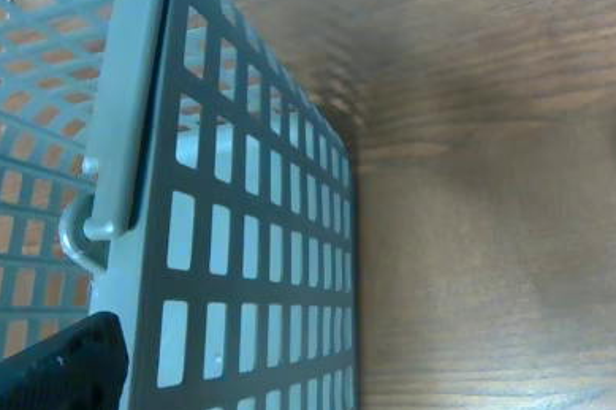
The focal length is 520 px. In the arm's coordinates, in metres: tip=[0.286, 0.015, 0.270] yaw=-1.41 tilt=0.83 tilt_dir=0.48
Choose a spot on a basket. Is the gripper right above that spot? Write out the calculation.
Basket: pixel (111, 170)
Spot straight below the gripper: (511, 335)
Error right in the image ≈ -0.071 m
Error up in the image ≈ 0.039 m
Image right, in the arm's axes = (cos(yaw), sin(yaw)) = (cos(-1.41), sin(-1.41)) = (0.160, -0.987)
Image up, in the arm's axes = (-sin(yaw), cos(yaw)) = (0.987, 0.160)
Move = error right × image right + error up × image up = -0.071 × (0.160, -0.987) + 0.039 × (0.987, 0.160) = (0.027, 0.076) m
Goal = tip + move = (0.286, 0.015) + (0.027, 0.076) = (0.313, 0.091) m
Distance to move = √(0.027² + 0.076²) = 0.081 m
Lined up (within 0.02 m)? 0.081 ≥ 0.02, so no
